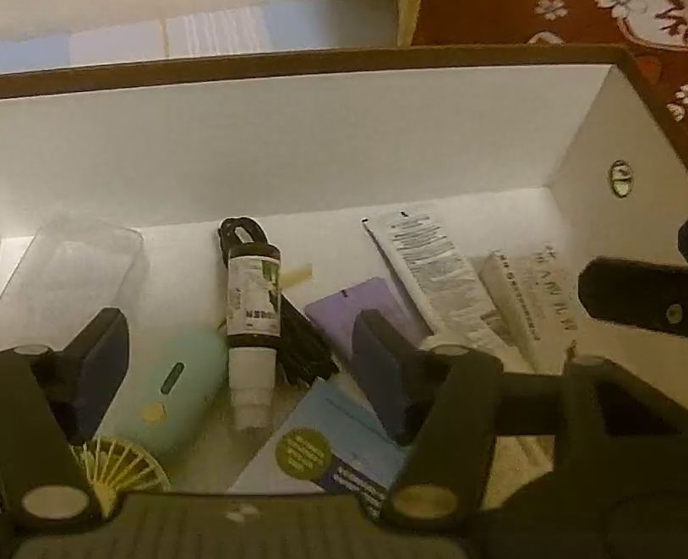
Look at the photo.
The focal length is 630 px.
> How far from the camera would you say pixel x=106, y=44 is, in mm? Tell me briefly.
408 millimeters or so.
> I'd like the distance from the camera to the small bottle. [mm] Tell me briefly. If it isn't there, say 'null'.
Maybe 275 millimeters.
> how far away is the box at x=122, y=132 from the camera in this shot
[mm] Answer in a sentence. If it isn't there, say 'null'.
Its depth is about 265 millimeters.
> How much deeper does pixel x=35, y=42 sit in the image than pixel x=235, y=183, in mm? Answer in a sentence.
Depth difference is 83 millimeters.
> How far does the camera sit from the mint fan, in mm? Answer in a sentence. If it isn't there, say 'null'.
It's about 258 millimeters away.
